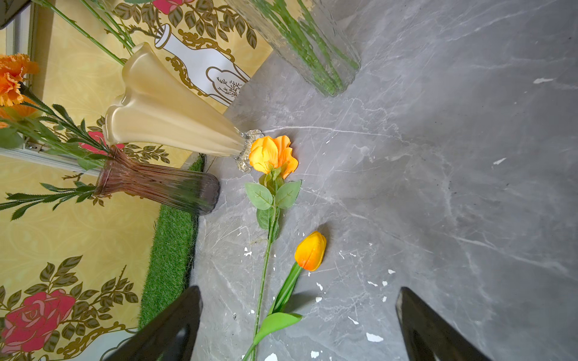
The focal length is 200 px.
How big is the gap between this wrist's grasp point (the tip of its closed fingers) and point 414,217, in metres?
0.160

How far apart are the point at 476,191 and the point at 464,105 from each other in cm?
8.2

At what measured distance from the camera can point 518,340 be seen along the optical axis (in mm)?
139

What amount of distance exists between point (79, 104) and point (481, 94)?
2.855 ft

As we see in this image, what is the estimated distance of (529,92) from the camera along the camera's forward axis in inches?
6.73

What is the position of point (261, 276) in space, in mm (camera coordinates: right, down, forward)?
(-53, 139, 318)

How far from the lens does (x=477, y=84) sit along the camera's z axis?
198 millimetres

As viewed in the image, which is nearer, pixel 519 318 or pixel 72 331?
pixel 519 318

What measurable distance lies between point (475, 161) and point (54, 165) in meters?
1.054

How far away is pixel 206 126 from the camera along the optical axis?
340mm

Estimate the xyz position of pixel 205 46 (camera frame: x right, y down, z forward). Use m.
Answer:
(-0.228, -0.316, 0.510)

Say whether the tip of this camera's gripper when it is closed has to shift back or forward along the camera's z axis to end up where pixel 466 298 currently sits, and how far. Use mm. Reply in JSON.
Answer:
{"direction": "forward", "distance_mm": 67}

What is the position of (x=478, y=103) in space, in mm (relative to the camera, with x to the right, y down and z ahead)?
(174, -70, 193)

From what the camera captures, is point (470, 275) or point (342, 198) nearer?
point (470, 275)

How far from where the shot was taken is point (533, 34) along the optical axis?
0.180m

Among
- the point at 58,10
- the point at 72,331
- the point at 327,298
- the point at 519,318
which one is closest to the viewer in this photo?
the point at 519,318

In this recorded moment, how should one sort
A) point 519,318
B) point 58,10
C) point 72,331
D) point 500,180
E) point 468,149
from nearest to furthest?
point 519,318, point 500,180, point 468,149, point 58,10, point 72,331

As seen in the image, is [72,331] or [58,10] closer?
[58,10]

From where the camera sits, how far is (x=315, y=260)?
0.241 m

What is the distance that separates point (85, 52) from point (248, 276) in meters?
0.614

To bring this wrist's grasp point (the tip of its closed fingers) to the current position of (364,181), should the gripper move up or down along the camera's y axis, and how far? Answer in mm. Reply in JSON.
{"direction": "up", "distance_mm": 51}

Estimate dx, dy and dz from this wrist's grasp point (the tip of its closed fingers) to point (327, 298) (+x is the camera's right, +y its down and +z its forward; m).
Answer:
(0.036, 0.078, 0.143)

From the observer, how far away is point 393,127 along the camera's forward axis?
0.243 metres

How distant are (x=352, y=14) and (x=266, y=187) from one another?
12.27 inches

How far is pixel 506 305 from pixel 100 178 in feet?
1.860

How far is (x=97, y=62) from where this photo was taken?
0.495 metres

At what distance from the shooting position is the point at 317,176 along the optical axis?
30.0 cm
